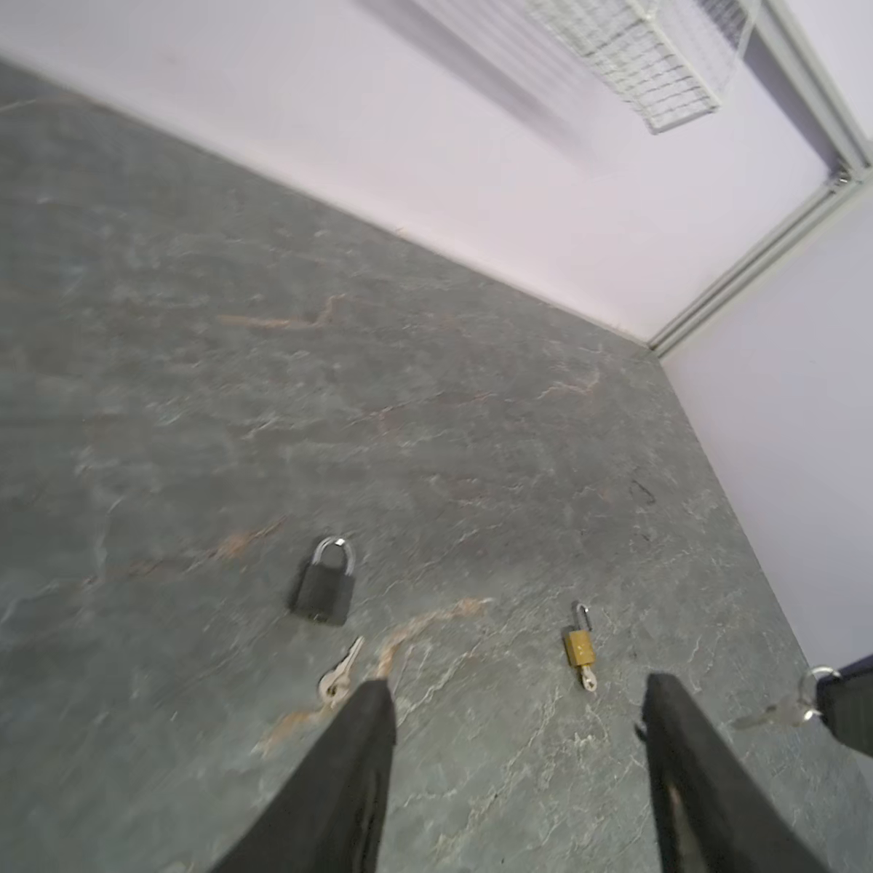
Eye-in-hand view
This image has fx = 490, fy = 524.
Taken left-right from the claw, the black padlock is located 4.3 in left.
The along-axis distance from the fingertips to the black padlock works out to 6.7 in.
